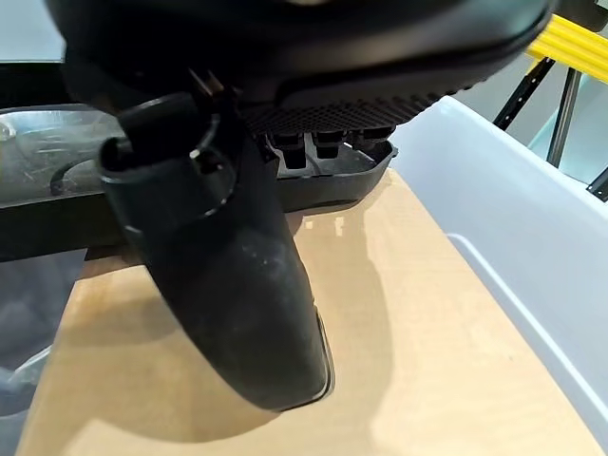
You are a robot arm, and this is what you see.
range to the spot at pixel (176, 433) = 3.7 in
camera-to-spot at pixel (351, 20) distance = 2.0 in
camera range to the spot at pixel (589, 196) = 7.6 in
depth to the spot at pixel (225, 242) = 2.6 in
